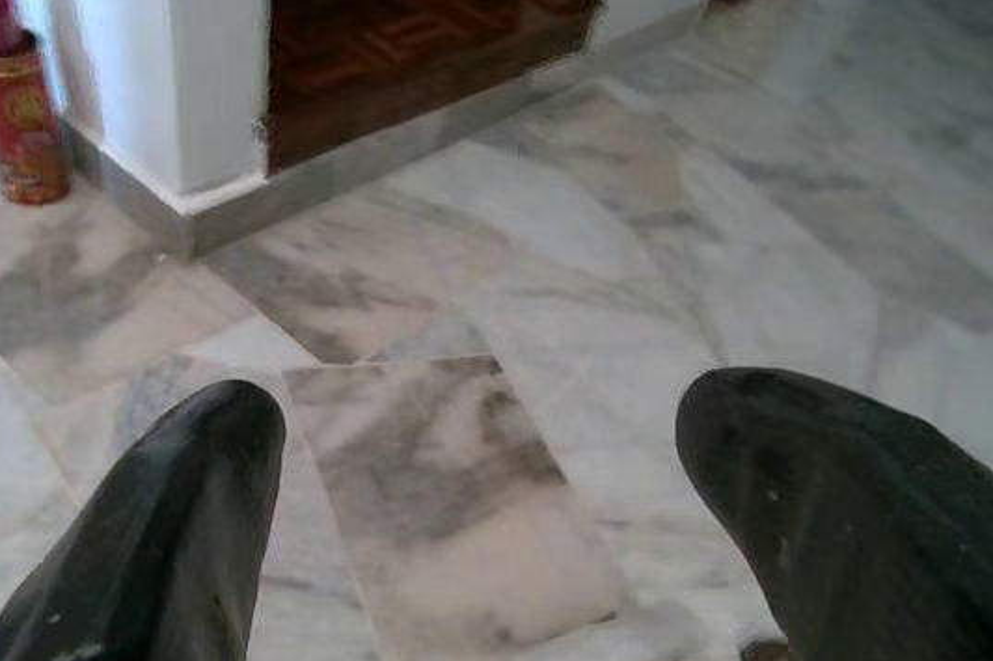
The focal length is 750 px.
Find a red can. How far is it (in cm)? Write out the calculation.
Location: (17, 116)
Edges: (2, 57), (45, 201)
Span in the image = √((45 - 2)² + (201 - 57)²) = 150 px
True span ≈ 21.9 cm
Distance = focal length · true span / span in the image = 750 · 21.9 / 150 = 109.5 cm
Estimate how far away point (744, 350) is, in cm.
122.8
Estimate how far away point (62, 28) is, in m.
1.046
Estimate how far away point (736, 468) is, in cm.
8.9
